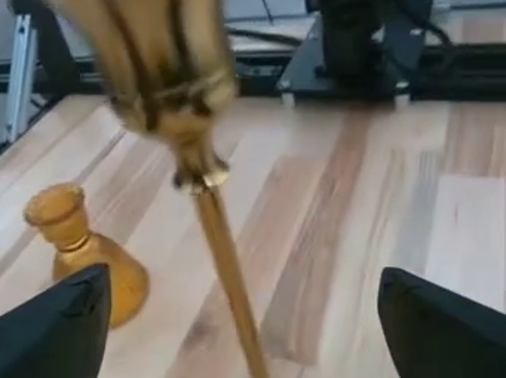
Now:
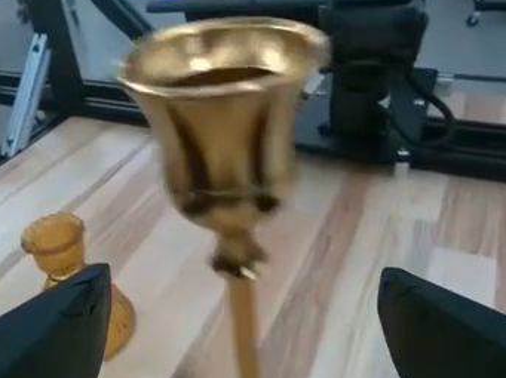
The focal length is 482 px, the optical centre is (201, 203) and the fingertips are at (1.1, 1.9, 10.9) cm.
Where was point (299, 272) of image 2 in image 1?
[305, 215]
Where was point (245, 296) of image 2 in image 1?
[213, 208]
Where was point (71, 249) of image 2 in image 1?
[74, 217]
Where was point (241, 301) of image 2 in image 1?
[210, 215]
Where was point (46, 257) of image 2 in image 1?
[52, 227]
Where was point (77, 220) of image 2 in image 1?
[77, 188]
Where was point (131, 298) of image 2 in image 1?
[142, 263]
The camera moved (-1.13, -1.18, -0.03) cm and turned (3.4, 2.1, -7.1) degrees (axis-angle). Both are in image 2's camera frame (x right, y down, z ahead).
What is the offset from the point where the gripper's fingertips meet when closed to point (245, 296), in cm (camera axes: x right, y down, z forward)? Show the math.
Same point in image 1: (213, 208)
Lens distortion: small
With the camera's turn undone = (213, 208) rotated by (-3.4, -2.1, 7.1) degrees = (193, 237)
Disparity in y = 237 − 296 = -59 px
Pixels from centre = 237 − 203 = 34 px
Depth = (focal length × move down − pixels from centre × move ahead) ÷ disparity = (482 × (-1.18) − 34 × (-0.03)) ÷ (-59) = (-568.76 − (-1.02)) ÷ (-59) = -567.74 ÷ (-59) = 9.6 cm
Right of the camera = (x − centre x) × depth ÷ focal length = (245 − 201) × 9.6 ÷ 482 = 0.9 cm
Down from the camera = (y − centre y) × depth ÷ focal length = (296 − 203) × 9.6 ÷ 482 = 1.9 cm
From the fingertips = (right, down, depth) − fingertips = (0.9, 1.9, 9.6) − (1.1, 1.9, 10.9) = (-0.2, 0.0, -1.3) cm
Between the fingers? yes
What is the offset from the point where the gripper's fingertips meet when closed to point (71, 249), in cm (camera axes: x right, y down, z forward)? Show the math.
Same point in image 1: (74, 217)
Lens distortion: small
With the camera's turn undone = (74, 217) rotated by (-3.4, -2.1, 7.1) degrees = (52, 229)
Disparity in y = 229 − 249 = -20 px
Pixels from centre = 229 − 203 = 26 px
Depth = (focal length × move down − pixels from centre × move ahead) ÷ disparity = (482 × (-1.18) − 26 × (-0.03)) ÷ (-20) = (-568.76 − (-0.78)) ÷ (-20) = -567.98 ÷ (-20) = 28.4 cm
Right of the camera = (x − centre x) × depth ÷ focal length = (71 − 201) × 28.4 ÷ 482 = -7.7 cm
Down from the camera = (y − centre y) × depth ÷ focal length = (249 − 203) × 28.4 ÷ 482 = 2.7 cm
From the fingertips = (right, down, depth) − fingertips = (-7.7, 2.7, 28.4) − (1.1, 1.9, 10.9) = (-8.8, 0.8, 17.5) cm
Between the fingers? no
